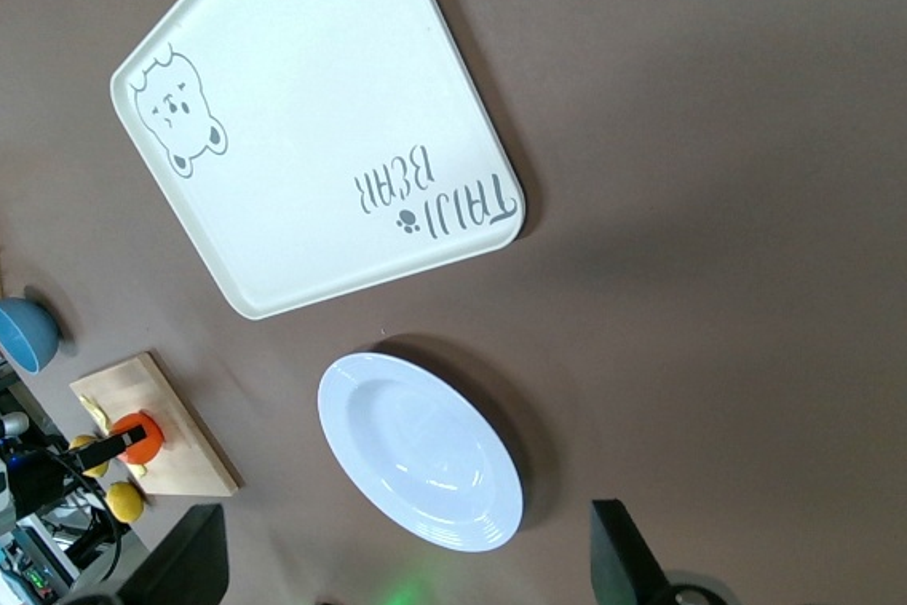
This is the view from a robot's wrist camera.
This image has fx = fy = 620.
The vertical direction in the picture that takes the plate at pixel (409, 441) to the tray at pixel (299, 107) is up.
The correct sideways move for the gripper to line up with the tray at pixel (299, 107) is to the left.
The gripper backs away from the plate at pixel (409, 441) by moving to the right.
